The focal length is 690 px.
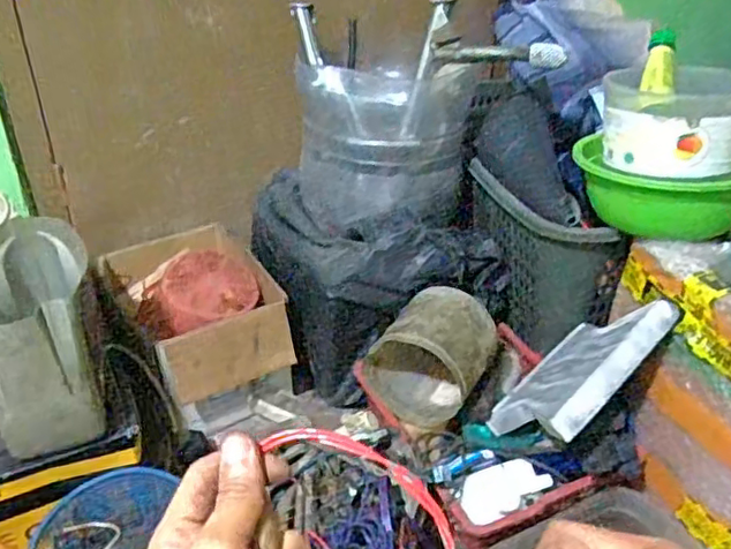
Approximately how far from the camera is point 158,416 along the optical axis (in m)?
0.951

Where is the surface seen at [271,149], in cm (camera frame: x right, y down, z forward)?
(-15.9, -21.2, 117.1)

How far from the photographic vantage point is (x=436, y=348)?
33.50 inches

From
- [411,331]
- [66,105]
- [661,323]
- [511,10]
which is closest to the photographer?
[661,323]

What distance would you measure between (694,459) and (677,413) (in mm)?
57

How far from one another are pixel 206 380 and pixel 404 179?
1.278 ft

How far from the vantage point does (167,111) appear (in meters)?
1.075

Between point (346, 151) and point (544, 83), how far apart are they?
0.980ft

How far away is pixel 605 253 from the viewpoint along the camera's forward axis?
0.906 m

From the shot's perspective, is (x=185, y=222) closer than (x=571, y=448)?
No

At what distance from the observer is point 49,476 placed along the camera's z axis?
783 mm

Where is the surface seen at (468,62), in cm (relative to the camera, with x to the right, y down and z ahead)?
(13.7, -28.1, 92.0)

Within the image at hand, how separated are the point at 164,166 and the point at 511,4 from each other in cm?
60.6

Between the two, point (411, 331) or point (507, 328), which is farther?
point (507, 328)

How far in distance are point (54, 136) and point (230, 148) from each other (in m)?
0.269

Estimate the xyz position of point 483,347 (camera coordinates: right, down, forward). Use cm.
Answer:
(15.4, 9.6, 90.3)

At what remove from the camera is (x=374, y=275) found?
96.1 centimetres

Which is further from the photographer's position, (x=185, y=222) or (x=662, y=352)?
(x=185, y=222)

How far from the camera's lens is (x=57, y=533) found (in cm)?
77.5

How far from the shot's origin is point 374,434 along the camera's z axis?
0.819 metres

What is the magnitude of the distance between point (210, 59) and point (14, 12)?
0.926 ft

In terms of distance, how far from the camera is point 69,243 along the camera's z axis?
85.3 centimetres

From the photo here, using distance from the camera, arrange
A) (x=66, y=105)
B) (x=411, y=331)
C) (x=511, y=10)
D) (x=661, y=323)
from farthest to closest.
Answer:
(x=511, y=10), (x=66, y=105), (x=411, y=331), (x=661, y=323)
